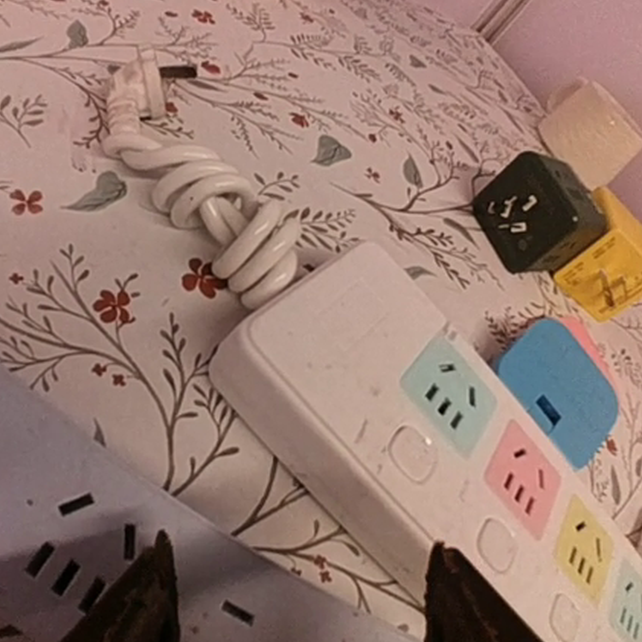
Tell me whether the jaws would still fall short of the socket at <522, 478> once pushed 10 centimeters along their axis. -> No
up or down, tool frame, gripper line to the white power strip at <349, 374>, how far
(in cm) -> 0.6 centimeters up
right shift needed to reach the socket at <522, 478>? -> Yes
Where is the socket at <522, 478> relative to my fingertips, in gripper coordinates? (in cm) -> 7.6 centimeters right, then 3.5 centimeters down, then 5.9 centimeters forward
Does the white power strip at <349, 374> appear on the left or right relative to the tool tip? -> Right
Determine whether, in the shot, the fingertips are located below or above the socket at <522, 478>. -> Below
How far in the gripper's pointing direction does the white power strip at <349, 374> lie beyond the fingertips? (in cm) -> 6.4 centimeters
